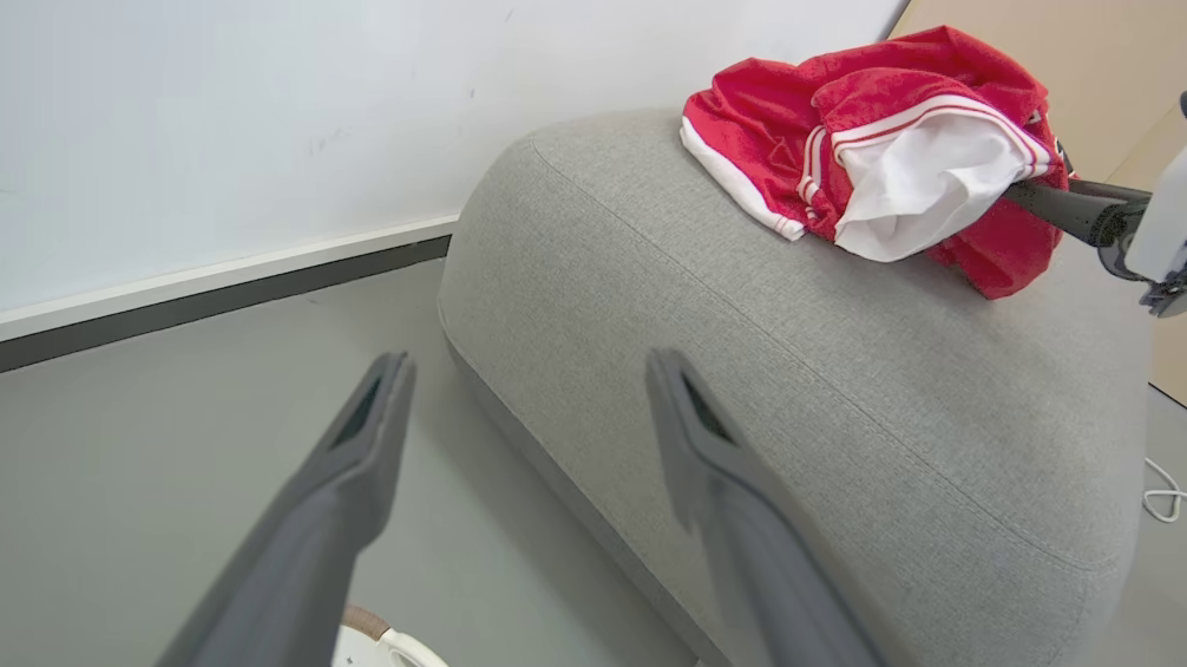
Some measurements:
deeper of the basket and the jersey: jersey
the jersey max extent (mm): 269
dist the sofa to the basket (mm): 317
